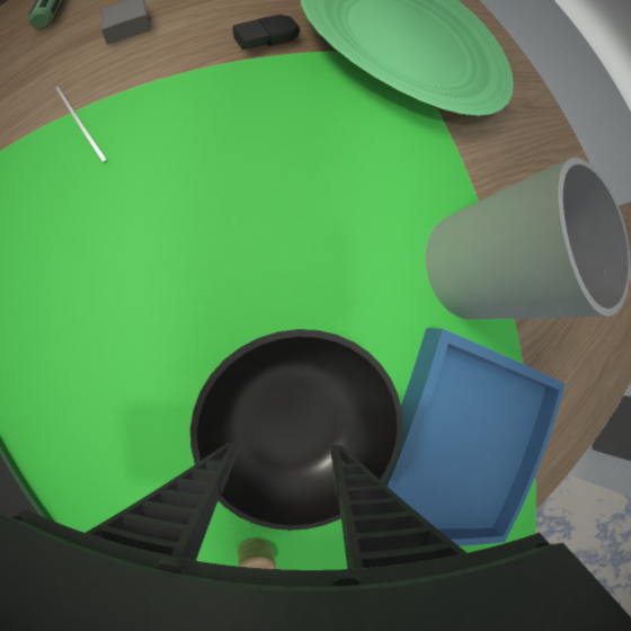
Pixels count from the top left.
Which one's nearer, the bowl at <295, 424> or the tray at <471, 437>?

The bowl.

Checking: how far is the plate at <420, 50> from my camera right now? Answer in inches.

Around 7.3 in.

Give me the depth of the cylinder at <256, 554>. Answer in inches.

Around 5.4 in.

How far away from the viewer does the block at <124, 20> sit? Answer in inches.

Around 4.9 in.

